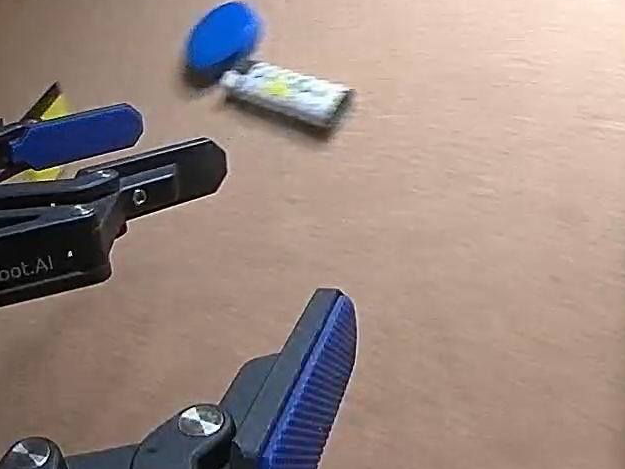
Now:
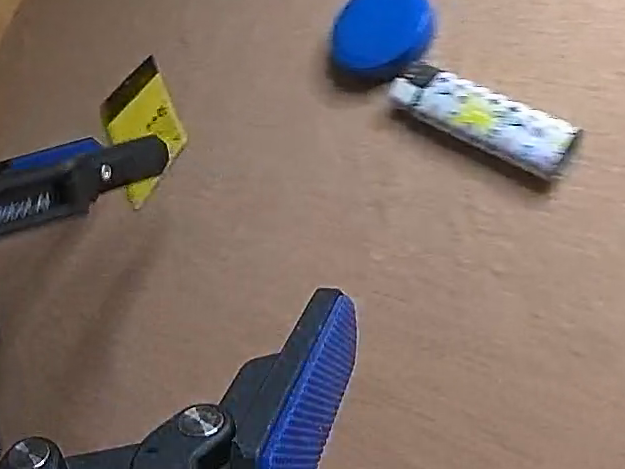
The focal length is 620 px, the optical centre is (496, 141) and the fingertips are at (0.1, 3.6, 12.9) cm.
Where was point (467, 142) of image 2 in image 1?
[271, 109]
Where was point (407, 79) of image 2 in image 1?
[234, 70]
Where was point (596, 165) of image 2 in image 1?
[364, 115]
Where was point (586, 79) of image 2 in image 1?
[368, 56]
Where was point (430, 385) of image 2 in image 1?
[252, 293]
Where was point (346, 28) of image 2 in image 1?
[196, 41]
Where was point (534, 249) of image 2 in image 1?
[316, 180]
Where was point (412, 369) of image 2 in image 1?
[235, 281]
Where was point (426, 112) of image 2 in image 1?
[244, 91]
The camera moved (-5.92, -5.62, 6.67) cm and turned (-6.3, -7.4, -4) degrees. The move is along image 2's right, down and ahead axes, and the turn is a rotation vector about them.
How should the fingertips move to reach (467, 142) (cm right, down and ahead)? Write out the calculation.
Match in image 1: (271, 109)
Lens distortion: small
Without the rotation = (271, 109) rotated by (6.3, 7.4, 4) degrees = (361, 30)
Shift in y = 30 - 142 = -112 px
Pixels from centre = 30 - 141 = -111 px
Depth = (focal length · move down - pixels from centre · move ahead) / shift = (620 · (-5.62) - (-111) · 6.67) / (-112) = (-3484.4 - (-740.37)) / (-112) = -2744.03 / (-112) = 24.5 cm
Right of the camera = (x - centre x) · depth / focal length = (467 - 496) · 24.5 / 620 = -1.1 cm
Down from the camera = (y - centre y) · depth / focal length = (142 - 141) · 24.5 / 620 = 0.0 cm
From the fingertips = (right, down, depth) - fingertips = (-1.1, 0.0, 24.5) - (0.1, 3.6, 12.9) = (-1.2, -3.6, 11.6) cm
Between the fingers? no
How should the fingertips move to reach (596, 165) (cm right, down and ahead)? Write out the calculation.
Match in image 1: (364, 115)
Lens distortion: small
Without the rotation = (364, 115) rotated by (6.3, 7.4, 4) degrees = (449, 41)
Shift in x = 449 - 596 = -147 px
Pixels from centre = 449 - 496 = -47 px
Depth = (focal length · move right - pixels from centre · move ahead) / shift = (620 · (-5.92) - (-47) · 6.67) / (-147) = (-3670.4 - (-313.49)) / (-147) = -3356.91 / (-147) = 22.8 cm
Right of the camera = (x - centre x) · depth / focal length = (596 - 496) · 22.8 / 620 = 3.7 cm
Down from the camera = (y - centre y) · depth / focal length = (165 - 141) · 22.8 / 620 = 0.9 cm
From the fingertips = (right, down, depth) - fingertips = (3.7, 0.9, 22.8) - (0.1, 3.6, 12.9) = (3.6, -2.7, 9.9) cm
Between the fingers? no
